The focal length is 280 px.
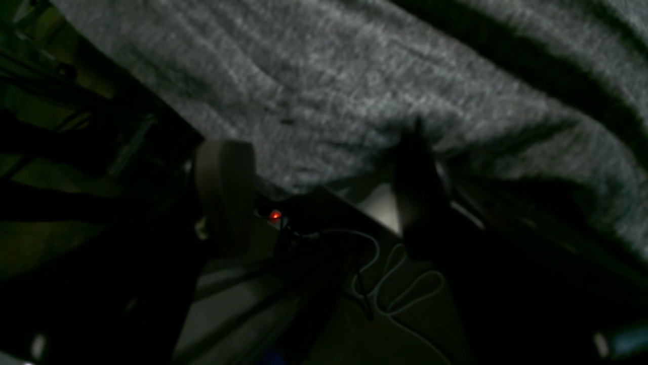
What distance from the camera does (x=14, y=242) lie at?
103.6 centimetres

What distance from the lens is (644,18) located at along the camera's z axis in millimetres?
95
